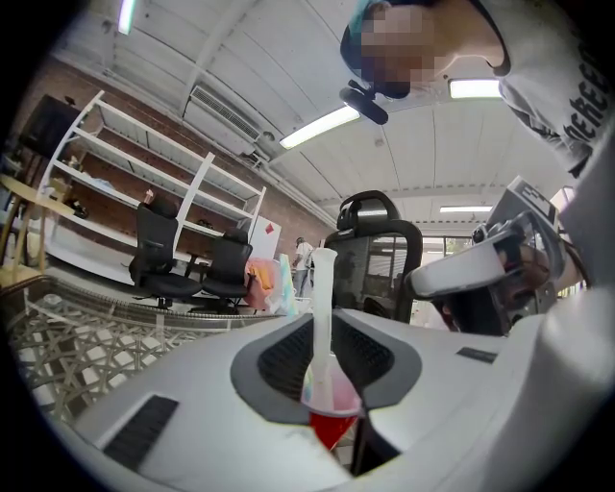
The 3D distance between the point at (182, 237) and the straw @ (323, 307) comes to 215 centimetres.
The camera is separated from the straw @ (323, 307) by 10 centimetres.
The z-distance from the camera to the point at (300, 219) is 370 centimetres.
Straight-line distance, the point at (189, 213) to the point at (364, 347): 223 centimetres.
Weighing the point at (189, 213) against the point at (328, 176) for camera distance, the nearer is the point at (189, 213).
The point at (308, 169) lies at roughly 275 centimetres from the camera.
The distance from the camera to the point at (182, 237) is 145 centimetres.
